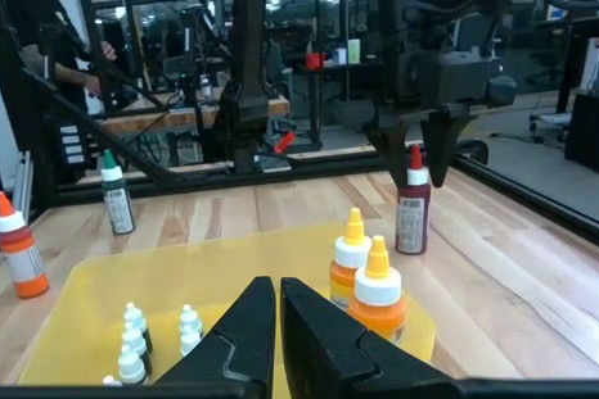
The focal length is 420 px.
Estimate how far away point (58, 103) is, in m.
0.700
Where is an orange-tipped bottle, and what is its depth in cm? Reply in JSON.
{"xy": [378, 302], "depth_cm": 24.4}
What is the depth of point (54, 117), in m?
0.751
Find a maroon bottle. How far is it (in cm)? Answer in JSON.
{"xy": [415, 194], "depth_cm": 43.9}
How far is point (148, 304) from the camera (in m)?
0.407
